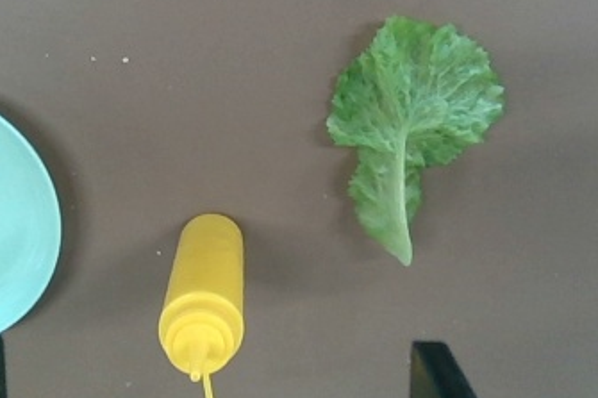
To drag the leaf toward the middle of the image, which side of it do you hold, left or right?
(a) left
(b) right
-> (a)
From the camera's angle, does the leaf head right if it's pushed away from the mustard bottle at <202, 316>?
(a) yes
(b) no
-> (a)
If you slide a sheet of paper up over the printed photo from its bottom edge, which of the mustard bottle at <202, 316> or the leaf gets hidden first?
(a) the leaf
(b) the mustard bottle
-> (b)
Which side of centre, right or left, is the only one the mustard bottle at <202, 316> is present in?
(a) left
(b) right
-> (a)
